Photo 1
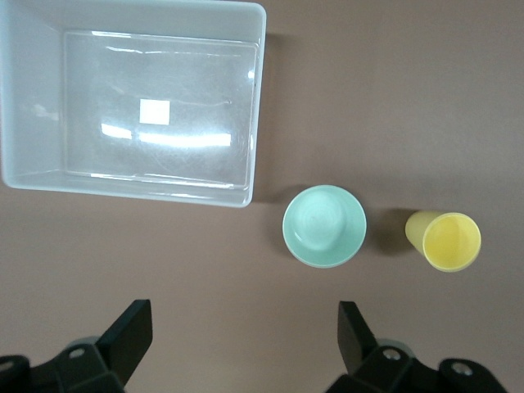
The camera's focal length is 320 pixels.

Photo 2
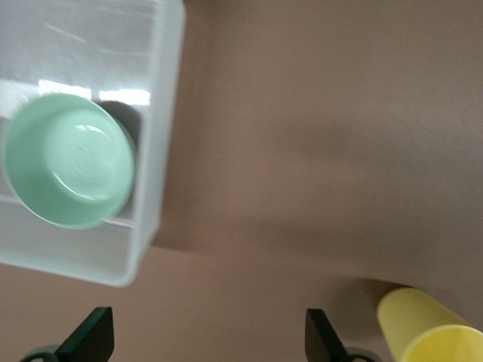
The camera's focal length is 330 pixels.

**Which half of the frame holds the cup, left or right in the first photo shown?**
right

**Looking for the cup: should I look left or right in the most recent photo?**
right

